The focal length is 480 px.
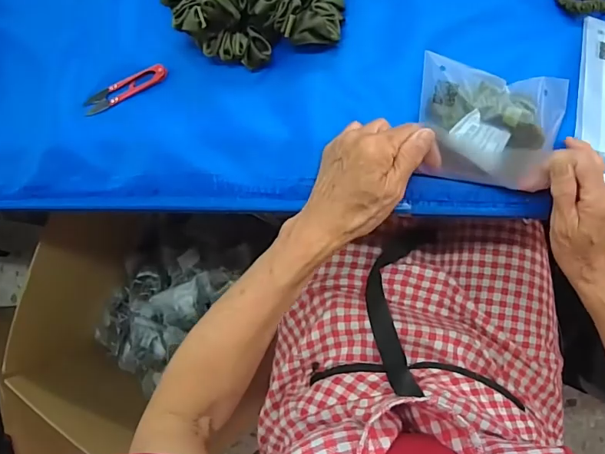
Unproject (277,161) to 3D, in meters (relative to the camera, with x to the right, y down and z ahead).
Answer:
(-0.023, -0.059, 0.428)

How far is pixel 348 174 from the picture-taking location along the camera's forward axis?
0.35 metres

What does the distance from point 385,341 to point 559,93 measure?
29.8cm

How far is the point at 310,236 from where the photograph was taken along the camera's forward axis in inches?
14.36

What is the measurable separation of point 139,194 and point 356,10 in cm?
28.1

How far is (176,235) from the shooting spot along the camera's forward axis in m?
1.03

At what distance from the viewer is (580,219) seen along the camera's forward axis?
0.33 meters

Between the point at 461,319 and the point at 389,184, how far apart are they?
26.9cm

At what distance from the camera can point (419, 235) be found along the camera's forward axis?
24.29 inches

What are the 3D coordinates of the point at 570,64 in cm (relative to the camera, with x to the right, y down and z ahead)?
(25.7, -16.3, 39.0)

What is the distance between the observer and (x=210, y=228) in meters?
1.00

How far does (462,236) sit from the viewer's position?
58.7cm

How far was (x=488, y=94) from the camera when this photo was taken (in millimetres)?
353

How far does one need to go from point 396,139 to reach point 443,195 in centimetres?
8.5

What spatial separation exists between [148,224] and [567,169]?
3.060 ft

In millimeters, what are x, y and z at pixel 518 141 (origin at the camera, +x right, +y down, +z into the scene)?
(177, -73, 359)

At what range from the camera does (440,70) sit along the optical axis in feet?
1.19

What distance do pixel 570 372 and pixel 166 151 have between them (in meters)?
0.73
